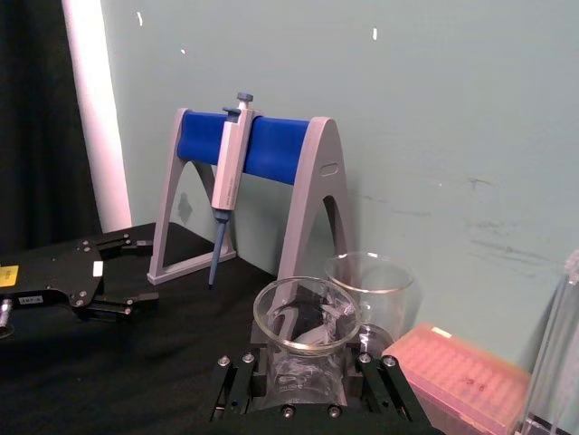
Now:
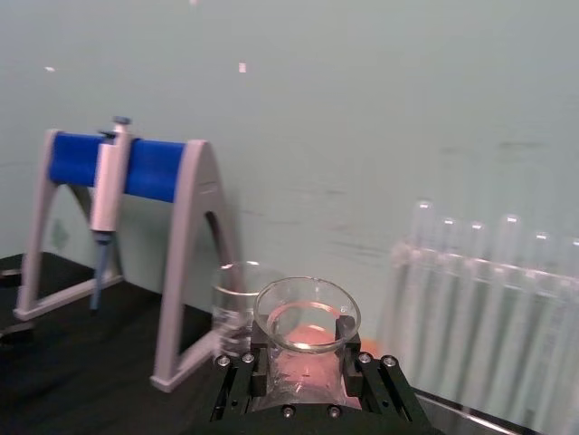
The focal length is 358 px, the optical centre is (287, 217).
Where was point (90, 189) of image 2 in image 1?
[213, 167]
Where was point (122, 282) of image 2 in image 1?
[236, 258]
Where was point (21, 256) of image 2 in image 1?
[153, 225]
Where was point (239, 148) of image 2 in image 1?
[364, 126]
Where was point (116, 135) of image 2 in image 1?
[239, 113]
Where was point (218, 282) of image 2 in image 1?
[331, 271]
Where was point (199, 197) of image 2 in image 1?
[319, 179]
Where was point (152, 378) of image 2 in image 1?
hidden
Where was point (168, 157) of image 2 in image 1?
[288, 136]
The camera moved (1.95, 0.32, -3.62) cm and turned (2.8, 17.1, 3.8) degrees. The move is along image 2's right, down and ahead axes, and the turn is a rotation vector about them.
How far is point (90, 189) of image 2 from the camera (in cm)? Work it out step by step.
Same point in image 1: (213, 167)
Lens distortion: small
With the camera's turn undone = (213, 167) rotated by (-2.8, -17.1, -3.8) degrees = (88, 189)
Disparity in x = 88 - 90 = -2 px, too small to triangulate
Depth ≈ 57.2 cm
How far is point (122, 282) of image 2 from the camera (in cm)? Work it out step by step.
Same point in image 1: (236, 258)
Lens distortion: small
With the camera's turn undone = (236, 258) rotated by (-2.8, -17.1, -3.8) degrees = (122, 288)
Disparity in y = 288 - 282 = 6 px, too small to triangulate
Depth ≈ 65.2 cm
